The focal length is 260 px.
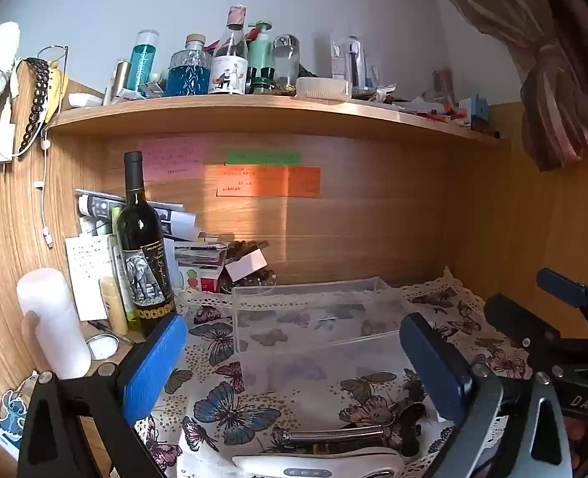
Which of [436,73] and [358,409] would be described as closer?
[358,409]

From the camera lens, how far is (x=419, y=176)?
1.755 ft

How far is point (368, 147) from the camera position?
503mm

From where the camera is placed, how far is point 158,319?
33.3cm

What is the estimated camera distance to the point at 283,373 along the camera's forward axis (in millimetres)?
301

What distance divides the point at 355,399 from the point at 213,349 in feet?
0.679

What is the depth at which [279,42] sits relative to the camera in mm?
333

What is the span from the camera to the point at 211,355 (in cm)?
32.2

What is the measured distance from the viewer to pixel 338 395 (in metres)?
0.263

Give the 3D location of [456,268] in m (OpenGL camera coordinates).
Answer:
(0.368, -0.066, -0.495)

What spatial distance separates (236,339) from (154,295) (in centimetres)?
14.1

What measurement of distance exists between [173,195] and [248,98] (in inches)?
11.66

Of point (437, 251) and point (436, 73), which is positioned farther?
point (437, 251)

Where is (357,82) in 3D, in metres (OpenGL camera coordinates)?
(0.125, 0.309, -0.428)

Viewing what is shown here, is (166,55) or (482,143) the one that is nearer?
(482,143)

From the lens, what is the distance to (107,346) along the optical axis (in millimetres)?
307

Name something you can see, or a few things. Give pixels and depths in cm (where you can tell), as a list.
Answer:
- butterfly-print cloth (230, 414): 23.1 cm
- clear plastic box (314, 319)
- dark wine bottle (143, 248): 30.4 cm
- metal tube (332, 435): 19.8 cm
- wooden shelf (252, 114): 30.1 cm
- white cylinder (53, 322)

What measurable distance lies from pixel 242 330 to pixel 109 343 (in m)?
0.234
